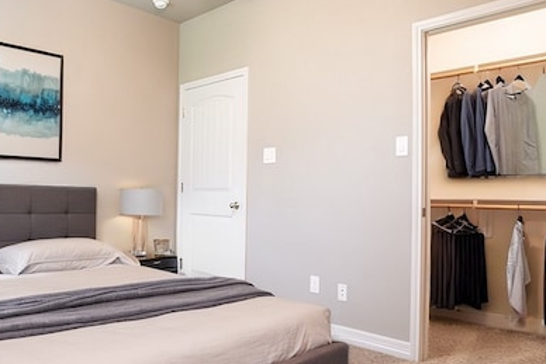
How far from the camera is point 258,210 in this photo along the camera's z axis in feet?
12.2

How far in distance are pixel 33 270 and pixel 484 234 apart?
3419 mm

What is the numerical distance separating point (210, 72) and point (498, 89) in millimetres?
2307

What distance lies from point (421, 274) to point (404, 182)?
0.57m

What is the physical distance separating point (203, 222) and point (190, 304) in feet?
7.38

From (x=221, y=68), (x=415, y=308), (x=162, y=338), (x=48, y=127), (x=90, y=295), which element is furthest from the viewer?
(x=221, y=68)

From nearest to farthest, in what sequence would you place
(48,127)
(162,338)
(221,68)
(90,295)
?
(162,338) → (90,295) → (48,127) → (221,68)

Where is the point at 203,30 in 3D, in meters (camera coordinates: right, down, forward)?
(-0.65, -1.38, 4.22)

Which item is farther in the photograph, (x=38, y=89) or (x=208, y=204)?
(x=208, y=204)

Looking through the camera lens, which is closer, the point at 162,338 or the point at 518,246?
the point at 162,338

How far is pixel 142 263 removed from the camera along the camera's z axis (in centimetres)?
365

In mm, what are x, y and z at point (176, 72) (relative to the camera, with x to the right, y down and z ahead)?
(-933, -1051, 4402)

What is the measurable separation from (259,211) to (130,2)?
2096 mm

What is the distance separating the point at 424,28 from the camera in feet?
9.66

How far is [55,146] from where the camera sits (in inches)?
136

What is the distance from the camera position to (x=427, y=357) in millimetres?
2928

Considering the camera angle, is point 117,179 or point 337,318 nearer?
point 337,318

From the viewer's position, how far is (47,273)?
273cm

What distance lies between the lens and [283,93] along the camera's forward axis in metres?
3.62

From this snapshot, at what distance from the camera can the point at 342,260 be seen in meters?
3.23

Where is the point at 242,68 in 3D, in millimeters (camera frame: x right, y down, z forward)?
(-263, -950, 3891)

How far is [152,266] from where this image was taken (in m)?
3.69

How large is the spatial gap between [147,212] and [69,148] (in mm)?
801
